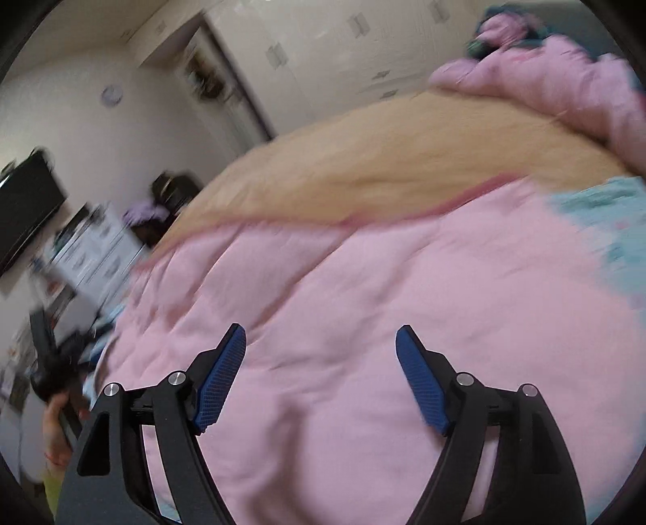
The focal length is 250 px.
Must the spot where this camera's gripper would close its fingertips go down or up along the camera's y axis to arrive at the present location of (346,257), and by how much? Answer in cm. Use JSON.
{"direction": "up", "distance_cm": 4.2}

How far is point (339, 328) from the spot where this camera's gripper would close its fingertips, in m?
0.017

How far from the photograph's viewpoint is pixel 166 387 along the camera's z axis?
0.063 meters

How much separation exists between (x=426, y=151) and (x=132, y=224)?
1.730 meters

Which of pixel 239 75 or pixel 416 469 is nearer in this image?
pixel 416 469

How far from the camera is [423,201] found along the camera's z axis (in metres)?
0.343

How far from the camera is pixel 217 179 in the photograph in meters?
1.193

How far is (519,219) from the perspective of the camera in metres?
0.153

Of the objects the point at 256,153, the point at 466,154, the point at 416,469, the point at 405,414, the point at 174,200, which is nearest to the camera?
the point at 416,469

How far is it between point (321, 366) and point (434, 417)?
0.076 meters

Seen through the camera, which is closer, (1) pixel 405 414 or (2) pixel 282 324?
(1) pixel 405 414

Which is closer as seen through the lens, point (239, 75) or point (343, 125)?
point (343, 125)

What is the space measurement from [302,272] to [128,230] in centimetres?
165.3

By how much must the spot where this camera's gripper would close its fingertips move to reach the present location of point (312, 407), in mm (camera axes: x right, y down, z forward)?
(-6, 39, -12)

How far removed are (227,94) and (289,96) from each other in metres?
0.797

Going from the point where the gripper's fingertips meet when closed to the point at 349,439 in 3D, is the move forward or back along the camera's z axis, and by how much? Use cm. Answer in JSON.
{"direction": "back", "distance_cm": 2.8}

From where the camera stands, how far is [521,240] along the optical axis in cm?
13.9

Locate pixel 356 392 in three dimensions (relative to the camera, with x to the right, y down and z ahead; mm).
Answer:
(18, 66, 117)

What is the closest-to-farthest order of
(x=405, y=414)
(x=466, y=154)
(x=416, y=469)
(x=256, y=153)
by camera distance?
(x=416, y=469) < (x=405, y=414) < (x=466, y=154) < (x=256, y=153)

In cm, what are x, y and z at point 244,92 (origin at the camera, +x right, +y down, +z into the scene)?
(-77.4, -175.3, 196.8)

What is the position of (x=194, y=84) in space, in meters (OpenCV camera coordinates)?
(-1.496, -2.134, 2.045)

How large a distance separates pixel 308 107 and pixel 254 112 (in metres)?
0.585

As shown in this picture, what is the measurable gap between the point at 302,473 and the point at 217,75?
2967 mm

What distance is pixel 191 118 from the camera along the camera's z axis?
2359 mm

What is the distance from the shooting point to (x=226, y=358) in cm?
9.0

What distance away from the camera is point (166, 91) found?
1956 millimetres

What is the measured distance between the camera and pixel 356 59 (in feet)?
5.242
